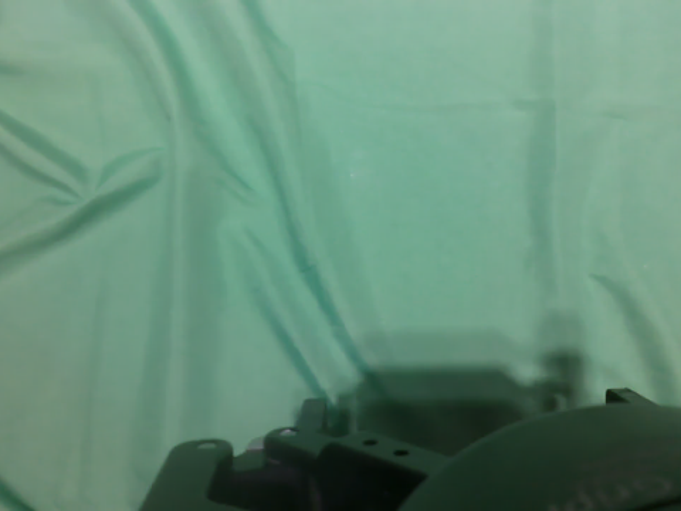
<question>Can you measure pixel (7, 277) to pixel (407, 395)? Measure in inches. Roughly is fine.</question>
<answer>My estimate is 11in.</answer>
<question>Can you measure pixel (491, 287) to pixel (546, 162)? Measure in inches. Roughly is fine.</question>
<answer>My estimate is 4in.</answer>
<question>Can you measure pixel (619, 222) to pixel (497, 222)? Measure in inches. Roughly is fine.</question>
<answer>My estimate is 3in.</answer>
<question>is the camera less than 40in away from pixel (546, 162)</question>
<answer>yes</answer>
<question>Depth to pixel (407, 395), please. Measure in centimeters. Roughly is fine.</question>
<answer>It's about 42cm away.</answer>
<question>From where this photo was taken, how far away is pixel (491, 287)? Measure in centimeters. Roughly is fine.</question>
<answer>Its depth is about 42cm.</answer>
